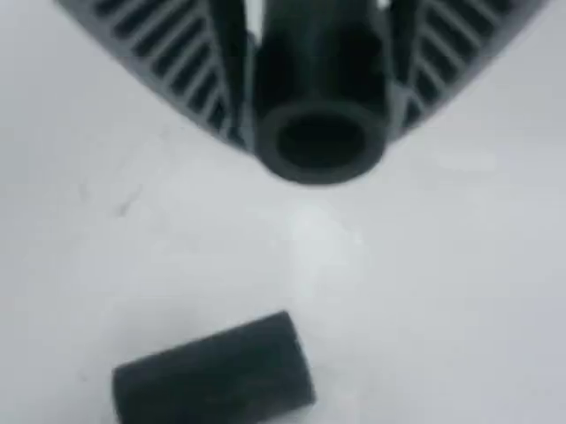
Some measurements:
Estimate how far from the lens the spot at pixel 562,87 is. 158 millimetres.
